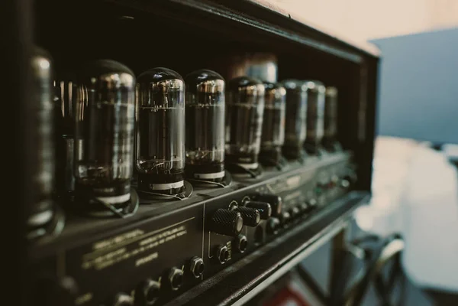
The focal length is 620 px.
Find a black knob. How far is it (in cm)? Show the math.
Location: (227, 222)
Endpoints: (210, 220), (243, 224)
Apparent span = √((243 − 210)² + (224 − 220)²) = 33 px
Real span ≈ 2.0 cm
Distance from the camera = focal length × real span / apparent span = 620 × 2.0 / 33 = 37.6 cm
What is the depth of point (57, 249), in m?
0.29
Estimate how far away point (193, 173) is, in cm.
42.7
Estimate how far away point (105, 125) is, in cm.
33.7
